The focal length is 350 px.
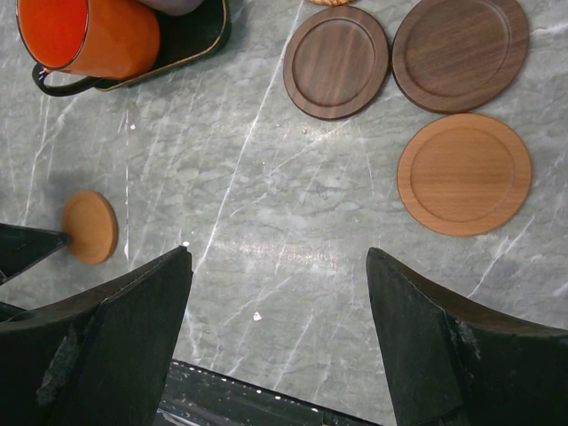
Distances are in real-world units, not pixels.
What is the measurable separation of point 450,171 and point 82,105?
0.41 metres

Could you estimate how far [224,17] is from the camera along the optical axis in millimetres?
298

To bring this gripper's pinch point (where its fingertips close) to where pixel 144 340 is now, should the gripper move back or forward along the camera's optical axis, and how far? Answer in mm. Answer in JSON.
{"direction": "back", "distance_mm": 47}

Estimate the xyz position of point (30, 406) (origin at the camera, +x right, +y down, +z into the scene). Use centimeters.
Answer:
(-4.7, 3.5, 6.3)

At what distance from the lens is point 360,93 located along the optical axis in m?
0.28

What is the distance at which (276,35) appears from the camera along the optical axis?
1.007 feet

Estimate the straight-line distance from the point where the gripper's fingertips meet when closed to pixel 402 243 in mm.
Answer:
163

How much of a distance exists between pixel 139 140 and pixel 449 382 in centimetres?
38.4

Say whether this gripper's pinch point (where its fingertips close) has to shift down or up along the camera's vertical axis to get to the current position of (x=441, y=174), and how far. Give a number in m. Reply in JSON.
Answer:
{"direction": "up", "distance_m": 0.046}

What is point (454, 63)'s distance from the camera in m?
0.25

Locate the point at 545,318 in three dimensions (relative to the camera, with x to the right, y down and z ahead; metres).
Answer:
(0.183, 0.077, 0.247)

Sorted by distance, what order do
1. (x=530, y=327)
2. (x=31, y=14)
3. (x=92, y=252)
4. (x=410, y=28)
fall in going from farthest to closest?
(x=92, y=252), (x=31, y=14), (x=410, y=28), (x=530, y=327)

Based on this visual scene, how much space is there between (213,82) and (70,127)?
21.3 centimetres

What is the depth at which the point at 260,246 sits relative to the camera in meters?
0.33

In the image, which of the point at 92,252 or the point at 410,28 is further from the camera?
the point at 92,252

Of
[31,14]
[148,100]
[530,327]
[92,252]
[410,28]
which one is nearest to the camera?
[530,327]

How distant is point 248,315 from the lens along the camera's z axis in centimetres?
34.5

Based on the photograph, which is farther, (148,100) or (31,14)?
(148,100)

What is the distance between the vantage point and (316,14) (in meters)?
0.29

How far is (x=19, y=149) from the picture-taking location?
1.525 feet

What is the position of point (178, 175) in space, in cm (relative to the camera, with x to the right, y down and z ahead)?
(-11.6, -3.7, 36.3)

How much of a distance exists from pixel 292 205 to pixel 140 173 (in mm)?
184

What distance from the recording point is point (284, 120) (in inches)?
12.25

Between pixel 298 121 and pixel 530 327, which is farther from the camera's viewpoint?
pixel 298 121

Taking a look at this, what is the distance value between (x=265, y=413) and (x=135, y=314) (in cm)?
30.4

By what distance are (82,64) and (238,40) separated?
13.6 cm

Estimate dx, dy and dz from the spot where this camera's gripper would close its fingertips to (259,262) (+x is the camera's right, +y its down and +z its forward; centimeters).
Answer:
(-2.4, 3.0, 18.5)
